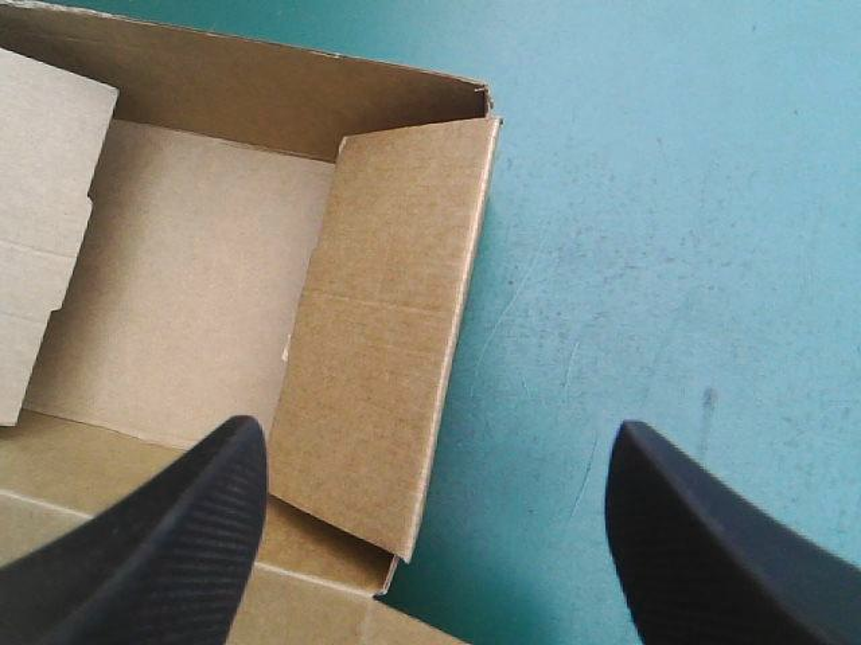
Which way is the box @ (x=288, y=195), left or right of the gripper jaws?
I'm going with left.

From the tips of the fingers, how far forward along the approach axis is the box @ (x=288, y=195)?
28.3 centimeters in the pointing direction.

